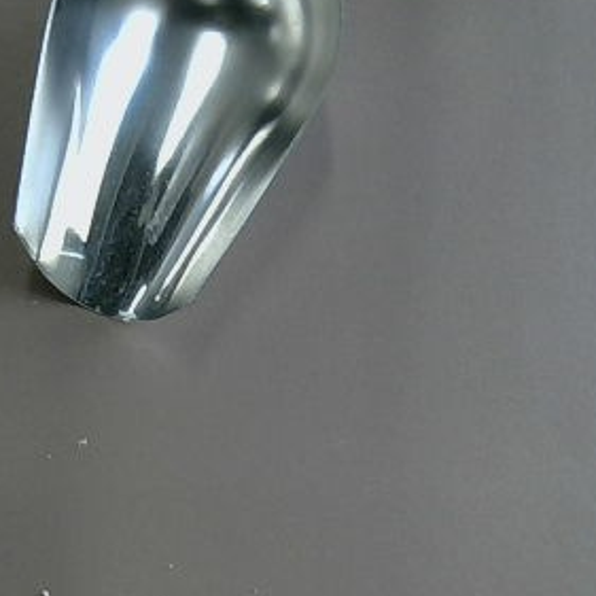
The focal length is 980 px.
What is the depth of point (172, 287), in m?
0.345
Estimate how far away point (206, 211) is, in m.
0.342
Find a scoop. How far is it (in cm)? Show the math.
Location: (181, 109)
Opposite edges: (35, 83), (297, 135)
Size in the image = sqrt((297 - 35)^2 + (135 - 83)^2) = 267 px
Physical size: about 9.1 cm
Distance = focal length * physical size / size in the image = 980 * 9.1 / 267 = 33.4 cm
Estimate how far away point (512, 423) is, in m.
0.356
